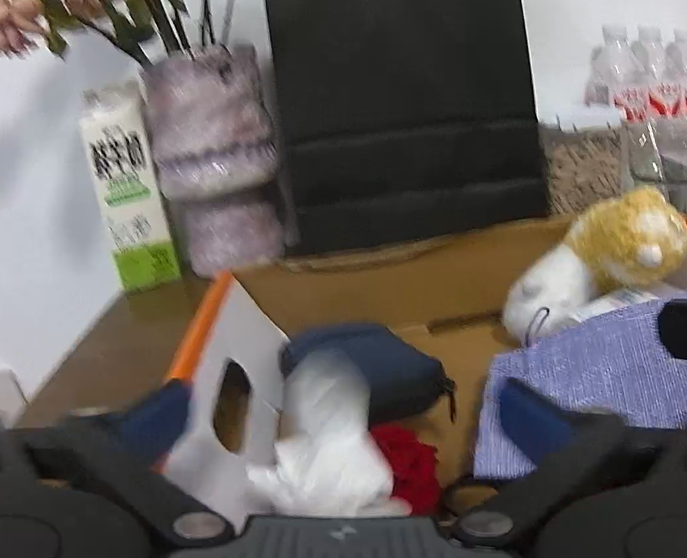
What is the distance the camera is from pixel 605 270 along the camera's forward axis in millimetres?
270

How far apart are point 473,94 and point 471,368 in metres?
0.28

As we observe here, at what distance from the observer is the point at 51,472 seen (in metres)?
0.08

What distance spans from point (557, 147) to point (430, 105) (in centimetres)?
14.6

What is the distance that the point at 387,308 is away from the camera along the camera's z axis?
35.2 cm

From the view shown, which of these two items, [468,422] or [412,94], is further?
[412,94]

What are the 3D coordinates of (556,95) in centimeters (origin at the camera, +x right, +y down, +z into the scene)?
(27.1, -23.2, 55.3)

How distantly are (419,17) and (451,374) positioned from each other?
0.33 meters

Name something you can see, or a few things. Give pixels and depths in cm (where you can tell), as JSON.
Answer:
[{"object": "black paper bag", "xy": [403, 98], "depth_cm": 45.4}, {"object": "grain jar", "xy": [580, 164], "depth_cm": 47.7}, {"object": "orange-rimmed cardboard box", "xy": [202, 335], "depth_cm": 25.4}, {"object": "crumpled white tissue", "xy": [330, 447]}, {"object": "dark blue pouch", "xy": [376, 361], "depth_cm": 22.8}, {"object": "milk carton", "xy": [129, 197], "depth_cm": 50.6}]

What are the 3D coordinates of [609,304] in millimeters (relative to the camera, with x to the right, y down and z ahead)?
(156, 16, 258)

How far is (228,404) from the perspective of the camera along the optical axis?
0.785ft

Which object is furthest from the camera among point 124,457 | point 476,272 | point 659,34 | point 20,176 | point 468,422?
point 20,176

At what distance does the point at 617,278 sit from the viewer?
0.27m

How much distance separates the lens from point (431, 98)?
1.486ft

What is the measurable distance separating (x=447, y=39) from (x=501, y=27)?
0.181 ft

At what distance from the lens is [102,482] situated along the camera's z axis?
0.07 meters

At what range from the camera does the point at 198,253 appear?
0.53 metres

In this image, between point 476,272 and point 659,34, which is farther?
point 659,34
